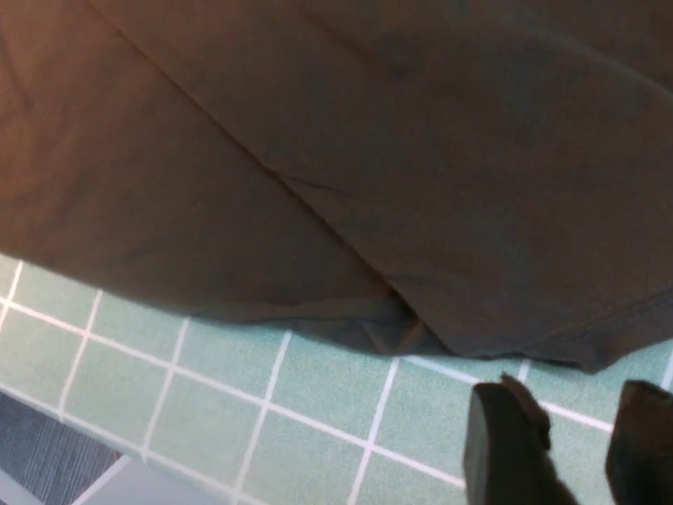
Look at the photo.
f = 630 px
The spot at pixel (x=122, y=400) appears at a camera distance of 29.3 centimeters.
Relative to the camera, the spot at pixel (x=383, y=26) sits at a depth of 27.9 centimeters.
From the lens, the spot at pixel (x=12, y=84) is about 32.9 centimeters away.
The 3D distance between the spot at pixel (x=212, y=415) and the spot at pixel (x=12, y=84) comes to 20.1 centimeters.
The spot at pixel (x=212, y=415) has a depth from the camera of 28.1 centimeters.
